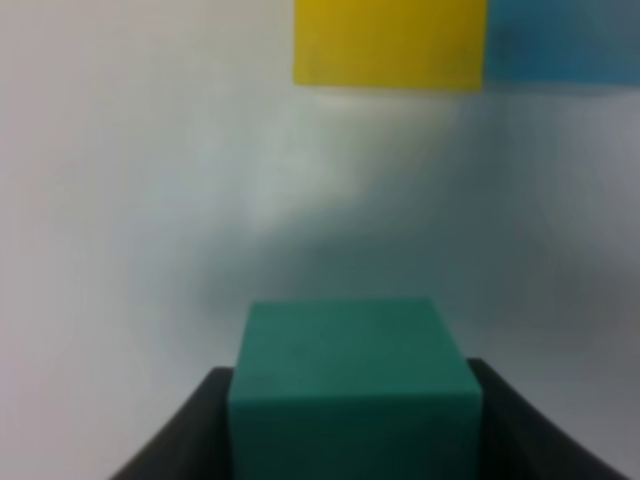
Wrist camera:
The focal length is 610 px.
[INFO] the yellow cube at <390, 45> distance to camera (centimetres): 13
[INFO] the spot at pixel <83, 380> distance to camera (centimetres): 19
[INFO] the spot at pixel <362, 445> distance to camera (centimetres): 11
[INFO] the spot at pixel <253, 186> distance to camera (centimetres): 17
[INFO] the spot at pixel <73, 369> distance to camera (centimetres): 19
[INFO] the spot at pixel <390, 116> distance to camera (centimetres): 17
